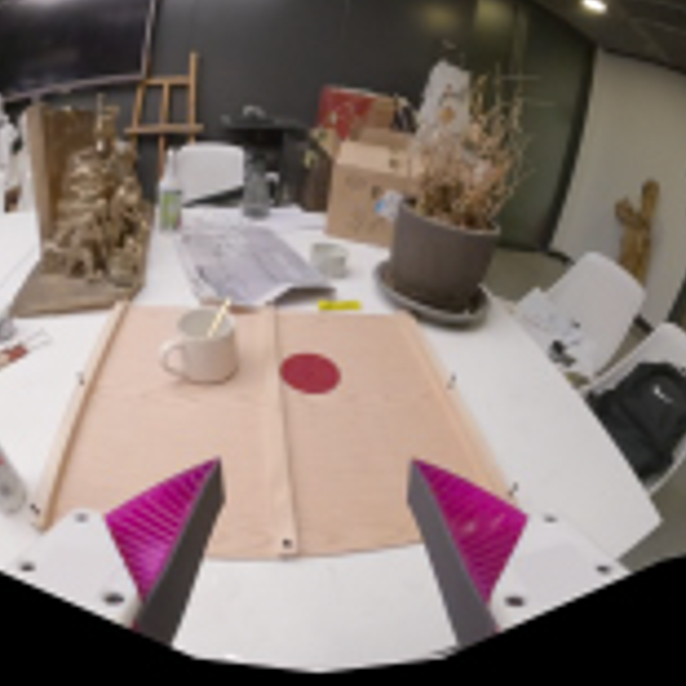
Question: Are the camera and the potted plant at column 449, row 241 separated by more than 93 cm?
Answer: nope

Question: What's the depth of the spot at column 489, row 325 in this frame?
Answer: about 82.5 cm

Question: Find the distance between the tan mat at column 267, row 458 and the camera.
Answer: about 44.6 cm

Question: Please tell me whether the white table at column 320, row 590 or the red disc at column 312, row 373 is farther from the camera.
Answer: the red disc

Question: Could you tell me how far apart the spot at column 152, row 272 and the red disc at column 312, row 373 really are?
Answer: about 44.6 cm

